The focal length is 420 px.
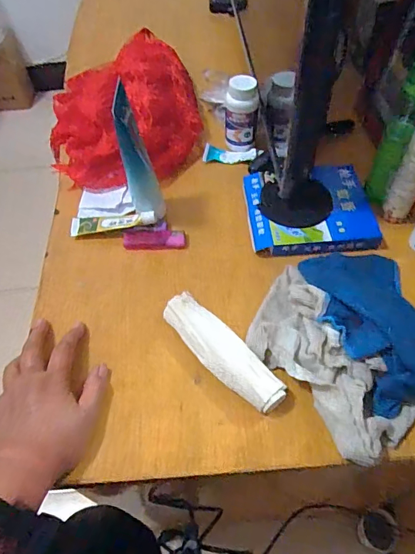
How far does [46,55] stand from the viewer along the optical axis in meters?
1.839

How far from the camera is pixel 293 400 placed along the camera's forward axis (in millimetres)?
429

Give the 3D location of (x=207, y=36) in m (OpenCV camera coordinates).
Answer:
(0.001, -0.496, 0.866)

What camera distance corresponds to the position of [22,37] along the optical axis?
5.758 ft

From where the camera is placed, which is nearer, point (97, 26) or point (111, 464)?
point (111, 464)

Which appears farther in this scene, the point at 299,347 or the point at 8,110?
the point at 8,110

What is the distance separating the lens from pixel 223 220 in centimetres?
57.6

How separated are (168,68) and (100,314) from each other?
43.0 cm

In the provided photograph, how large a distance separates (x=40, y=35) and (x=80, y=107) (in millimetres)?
1469

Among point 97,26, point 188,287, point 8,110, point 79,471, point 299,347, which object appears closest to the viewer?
point 79,471

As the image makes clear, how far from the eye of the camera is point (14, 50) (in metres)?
1.762

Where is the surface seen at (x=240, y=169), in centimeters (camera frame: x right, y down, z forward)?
(5.0, -16.1, 63.0)

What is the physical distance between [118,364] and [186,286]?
0.410 ft

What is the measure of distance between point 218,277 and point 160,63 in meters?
0.395

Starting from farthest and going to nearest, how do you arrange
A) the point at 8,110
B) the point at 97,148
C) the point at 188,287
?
the point at 8,110 > the point at 97,148 > the point at 188,287

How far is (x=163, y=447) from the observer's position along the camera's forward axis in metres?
0.408

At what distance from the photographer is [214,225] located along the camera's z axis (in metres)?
0.572

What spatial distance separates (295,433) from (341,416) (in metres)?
0.050

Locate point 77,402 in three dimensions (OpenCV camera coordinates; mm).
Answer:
(-129, 124, 417)

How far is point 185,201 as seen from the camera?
603 millimetres

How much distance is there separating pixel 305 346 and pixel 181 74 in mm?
505

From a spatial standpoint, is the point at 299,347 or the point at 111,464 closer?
the point at 111,464

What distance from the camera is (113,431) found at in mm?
415
